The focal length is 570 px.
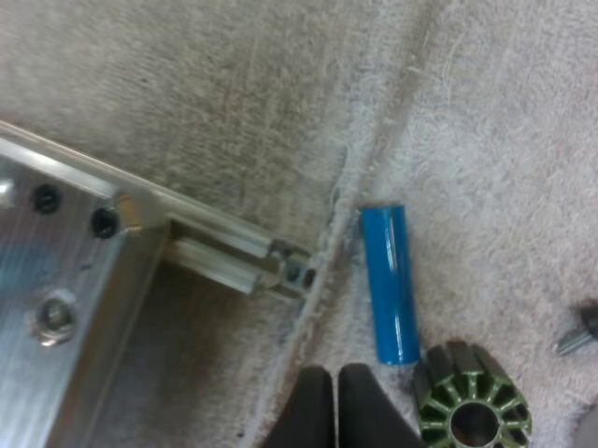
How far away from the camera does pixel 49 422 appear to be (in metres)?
0.202

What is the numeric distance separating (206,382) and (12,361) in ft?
0.269

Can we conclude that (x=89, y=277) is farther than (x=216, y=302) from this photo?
No

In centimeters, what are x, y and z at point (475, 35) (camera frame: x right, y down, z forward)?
(6.7, -8.1, 23.5)

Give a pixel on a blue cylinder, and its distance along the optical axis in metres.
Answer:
(390, 283), 0.230 metres

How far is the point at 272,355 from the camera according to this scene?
0.251m

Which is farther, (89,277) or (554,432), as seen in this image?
(554,432)

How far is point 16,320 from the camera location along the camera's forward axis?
0.657 feet

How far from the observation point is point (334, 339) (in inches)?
9.78

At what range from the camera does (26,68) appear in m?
0.255

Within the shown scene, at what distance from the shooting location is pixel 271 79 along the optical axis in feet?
0.802

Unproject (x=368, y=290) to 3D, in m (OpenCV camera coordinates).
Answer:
(0.025, 0.024, 0.246)

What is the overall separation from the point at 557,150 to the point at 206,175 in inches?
5.80

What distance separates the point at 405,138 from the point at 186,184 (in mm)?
97

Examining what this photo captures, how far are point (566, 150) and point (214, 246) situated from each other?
149 millimetres

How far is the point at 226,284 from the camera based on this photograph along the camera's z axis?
228 millimetres

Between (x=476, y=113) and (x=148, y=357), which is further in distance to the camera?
(x=148, y=357)

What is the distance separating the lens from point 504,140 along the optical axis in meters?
0.236
